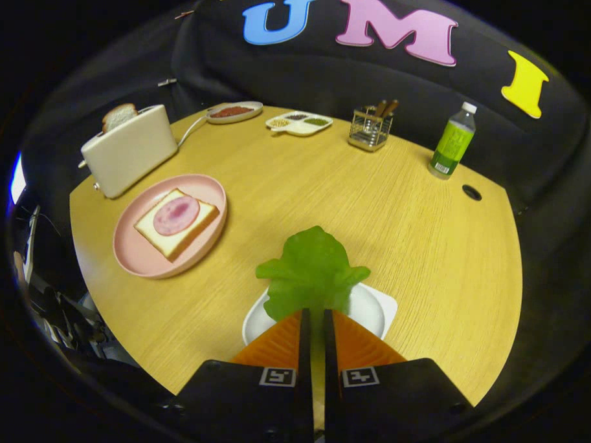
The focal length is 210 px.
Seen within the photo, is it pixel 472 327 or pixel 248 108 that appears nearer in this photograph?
pixel 472 327

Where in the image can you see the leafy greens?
[312,271]

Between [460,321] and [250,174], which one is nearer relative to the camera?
[460,321]

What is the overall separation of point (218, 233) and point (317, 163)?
0.252m

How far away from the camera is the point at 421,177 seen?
37.8 cm

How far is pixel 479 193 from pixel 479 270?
0.834ft

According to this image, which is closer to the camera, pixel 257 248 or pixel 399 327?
pixel 399 327

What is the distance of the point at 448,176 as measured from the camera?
14.43 inches

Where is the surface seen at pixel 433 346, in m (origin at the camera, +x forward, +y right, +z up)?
(0.162, 0.152, -0.165)

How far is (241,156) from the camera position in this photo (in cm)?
42.9

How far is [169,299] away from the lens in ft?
0.705

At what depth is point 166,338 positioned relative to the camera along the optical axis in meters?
0.177

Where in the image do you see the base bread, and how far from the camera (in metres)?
[173,238], 0.250 metres

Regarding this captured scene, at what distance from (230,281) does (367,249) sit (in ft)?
0.591

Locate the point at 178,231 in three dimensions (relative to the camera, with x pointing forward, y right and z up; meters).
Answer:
(0.255, -0.157, -0.014)

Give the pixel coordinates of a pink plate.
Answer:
[128,247]

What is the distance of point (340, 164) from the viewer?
0.403 m

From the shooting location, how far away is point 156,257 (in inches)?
9.76

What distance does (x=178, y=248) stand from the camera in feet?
0.804

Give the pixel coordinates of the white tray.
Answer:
[380,308]

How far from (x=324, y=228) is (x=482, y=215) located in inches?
13.10

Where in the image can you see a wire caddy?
(369, 129)
